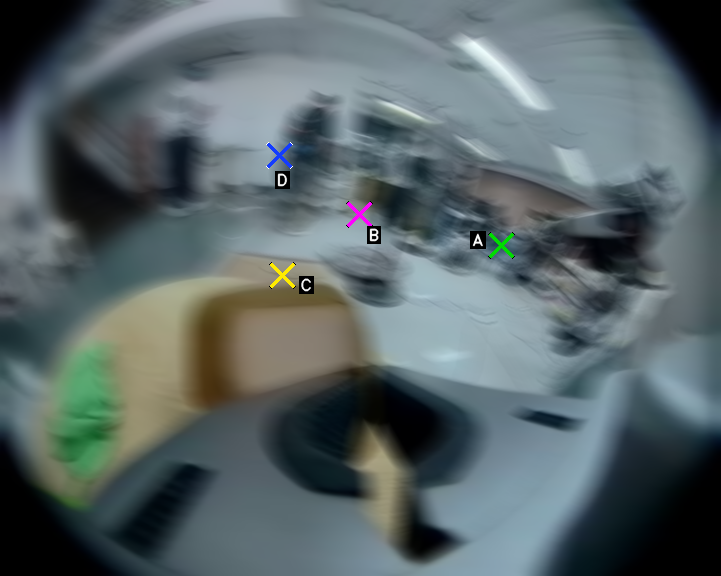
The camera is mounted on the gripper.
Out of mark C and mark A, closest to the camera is mark C.
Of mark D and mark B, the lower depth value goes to mark D.
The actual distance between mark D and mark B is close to 1.95 metres.
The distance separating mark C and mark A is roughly 3.29 metres.
